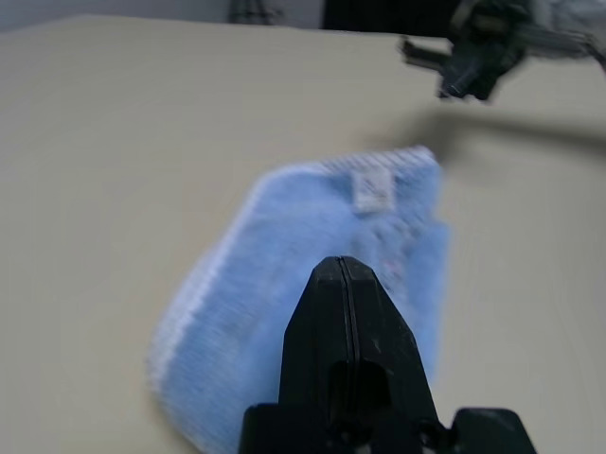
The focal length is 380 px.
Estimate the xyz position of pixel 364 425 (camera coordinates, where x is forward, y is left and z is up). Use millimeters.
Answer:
(61, -10, -32)

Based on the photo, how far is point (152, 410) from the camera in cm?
18.8

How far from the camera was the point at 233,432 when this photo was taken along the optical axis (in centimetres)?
15.7

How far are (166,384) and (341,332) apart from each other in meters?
0.102

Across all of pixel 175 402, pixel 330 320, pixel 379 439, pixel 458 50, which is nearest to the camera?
pixel 379 439

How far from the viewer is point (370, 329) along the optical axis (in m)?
0.089

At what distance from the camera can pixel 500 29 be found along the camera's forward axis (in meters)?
0.274

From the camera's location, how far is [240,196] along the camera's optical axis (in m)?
0.317

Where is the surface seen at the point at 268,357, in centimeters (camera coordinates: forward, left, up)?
(17.1, 1.6, -5.9)

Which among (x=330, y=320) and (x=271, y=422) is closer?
(x=271, y=422)

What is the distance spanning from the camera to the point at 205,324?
166 mm

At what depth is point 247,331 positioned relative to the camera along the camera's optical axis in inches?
6.91

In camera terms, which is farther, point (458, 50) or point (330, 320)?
point (458, 50)

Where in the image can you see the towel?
(275, 254)

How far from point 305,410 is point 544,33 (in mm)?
329

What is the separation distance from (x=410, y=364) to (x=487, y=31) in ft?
0.949

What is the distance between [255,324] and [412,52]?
11.00 inches

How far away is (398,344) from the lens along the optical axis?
8.5 cm
